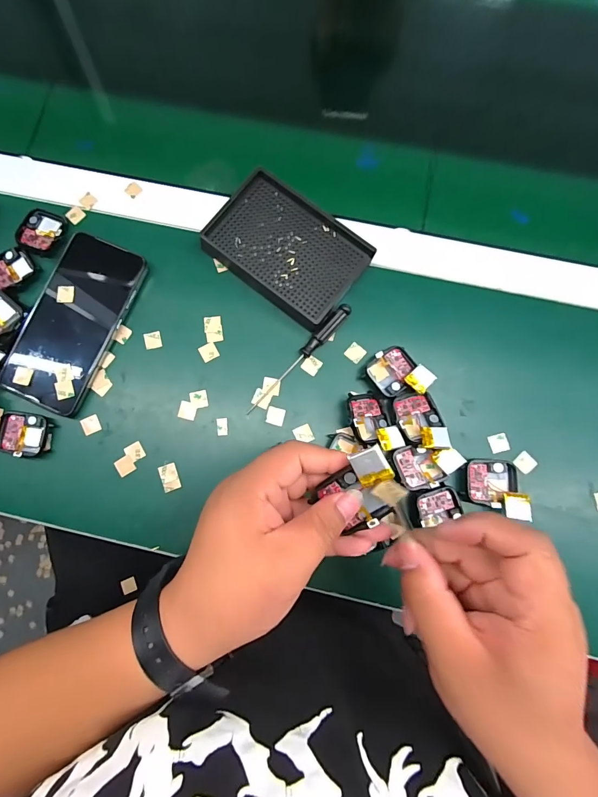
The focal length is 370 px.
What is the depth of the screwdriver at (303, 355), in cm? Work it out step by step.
Opposite edges: (349, 305), (249, 413)
Real size across the view ≈ 13.3 cm
Apparent size = sqrt((349 - 249)^2 + (413 - 305)^2) = 147 px
Depth = focal length * real size / apparent size = 370 * 13.3 / 147 = 33.5 cm
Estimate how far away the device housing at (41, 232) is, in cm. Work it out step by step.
Opposite edges: (49, 212), (31, 252)
Real size across the view ≈ 4.1 cm
Apparent size = sqrt((49 - 31)^2 + (252 - 212)^2) = 44 px
Depth = focal length * real size / apparent size = 370 * 4.1 / 44 = 34.5 cm
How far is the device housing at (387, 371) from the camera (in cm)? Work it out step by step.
Opposite edges: (365, 366), (416, 365)
Real size across the view ≈ 4.6 cm
Apparent size = sqrt((416 - 365)^2 + (366 - 365)^2) = 51 px
Depth = focal length * real size / apparent size = 370 * 4.6 / 51 = 33.4 cm
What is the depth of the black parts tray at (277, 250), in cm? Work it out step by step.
Opposite edges: (225, 202), (345, 293)
Real size across the view ≈ 14.2 cm
Apparent size = sqrt((345 - 225)^2 + (293 - 202)^2) = 151 px
Depth = focal length * real size / apparent size = 370 * 14.2 / 151 = 34.8 cm
